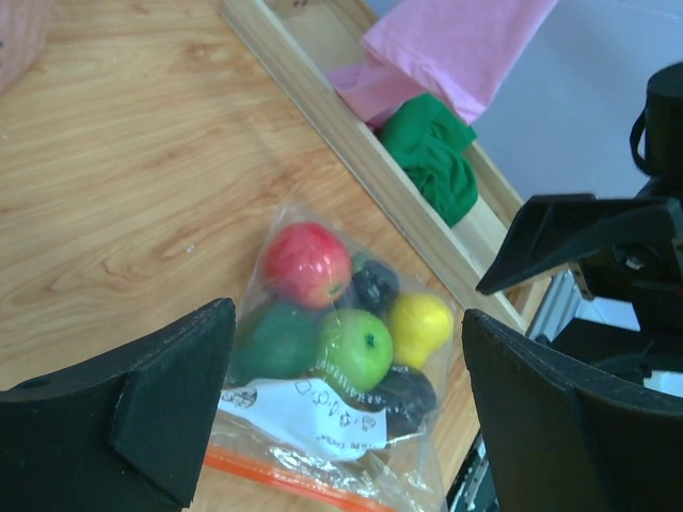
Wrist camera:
From the camera's view, does putting your hand on the left side of the yellow pear and pushing move the yellow pear toward the red apple?
=> no
For the yellow pear to have a larger x coordinate than the red apple, which way must the x-axis increase across the image: right or left?
=> right
